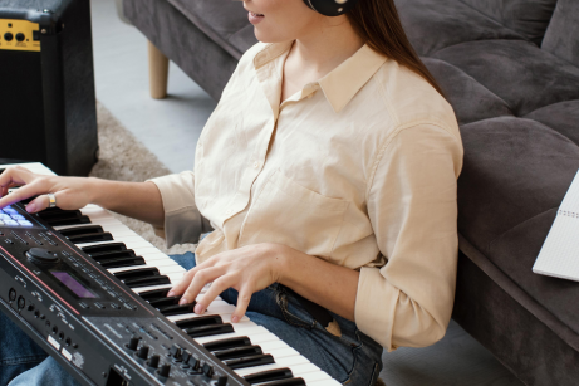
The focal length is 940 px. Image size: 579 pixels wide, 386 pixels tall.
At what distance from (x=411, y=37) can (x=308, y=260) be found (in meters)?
0.96

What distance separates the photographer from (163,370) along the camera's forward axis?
3.23ft

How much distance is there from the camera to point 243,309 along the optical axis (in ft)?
3.79

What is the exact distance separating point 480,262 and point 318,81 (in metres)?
0.40

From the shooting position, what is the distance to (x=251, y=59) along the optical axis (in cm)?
146

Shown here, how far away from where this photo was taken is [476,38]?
2096mm

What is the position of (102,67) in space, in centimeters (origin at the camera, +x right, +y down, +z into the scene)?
(-59, -39, 293)

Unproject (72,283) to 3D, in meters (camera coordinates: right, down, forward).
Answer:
(-0.27, 0.11, 1.16)

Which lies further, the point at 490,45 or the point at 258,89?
the point at 490,45

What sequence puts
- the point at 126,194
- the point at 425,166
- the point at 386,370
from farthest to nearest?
the point at 386,370 > the point at 126,194 > the point at 425,166

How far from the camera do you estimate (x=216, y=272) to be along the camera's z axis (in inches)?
46.5

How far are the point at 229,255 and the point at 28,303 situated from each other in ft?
0.84

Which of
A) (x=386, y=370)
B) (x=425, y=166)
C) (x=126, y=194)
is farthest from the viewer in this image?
(x=386, y=370)

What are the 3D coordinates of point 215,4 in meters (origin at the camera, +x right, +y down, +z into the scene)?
(-0.18, -0.45, 2.22)

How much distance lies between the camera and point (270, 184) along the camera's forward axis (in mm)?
1323

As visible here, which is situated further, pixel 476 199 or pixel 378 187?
pixel 476 199

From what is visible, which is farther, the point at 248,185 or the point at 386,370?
the point at 386,370

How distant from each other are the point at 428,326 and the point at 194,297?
0.32 meters

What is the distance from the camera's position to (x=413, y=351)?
1847mm

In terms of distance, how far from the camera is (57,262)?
1195 mm

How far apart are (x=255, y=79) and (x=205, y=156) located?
0.15 m

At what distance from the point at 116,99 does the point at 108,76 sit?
7.0 inches

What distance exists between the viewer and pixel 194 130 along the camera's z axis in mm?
2581
